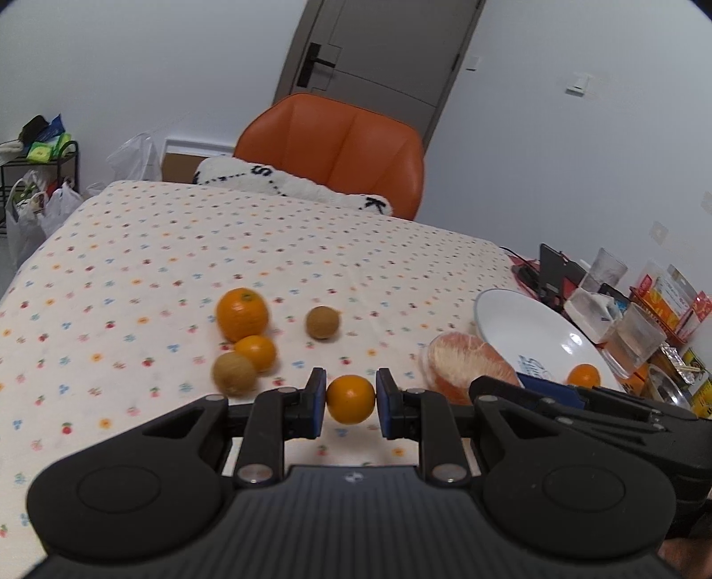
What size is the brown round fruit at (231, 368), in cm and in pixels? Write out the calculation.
Physical size ~ 2.7 cm
Edge pixels: (224, 353), (244, 396)
Apparent size = sqrt((244 - 224)**2 + (396 - 353)**2) = 47 px
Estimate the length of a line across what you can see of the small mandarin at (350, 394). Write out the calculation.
Physical size ~ 2.3 cm
Edge pixels: (350, 375), (350, 425)
Apparent size = 425 - 375 = 50 px
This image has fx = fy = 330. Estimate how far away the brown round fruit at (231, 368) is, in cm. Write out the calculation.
Depth = focal length * physical size / apparent size = 330 * 2.7 / 47 = 19.0 cm
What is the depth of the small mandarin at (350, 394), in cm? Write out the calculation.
Depth = focal length * physical size / apparent size = 330 * 2.3 / 50 = 15.2 cm
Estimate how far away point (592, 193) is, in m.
0.834
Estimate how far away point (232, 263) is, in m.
0.299
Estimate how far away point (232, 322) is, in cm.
20.9
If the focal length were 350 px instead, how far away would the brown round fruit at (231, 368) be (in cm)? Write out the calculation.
Depth = focal length * physical size / apparent size = 350 * 2.7 / 47 = 20.1 cm
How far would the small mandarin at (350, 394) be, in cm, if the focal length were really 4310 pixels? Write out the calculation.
Depth = focal length * physical size / apparent size = 4310 * 2.3 / 50 = 198.3 cm
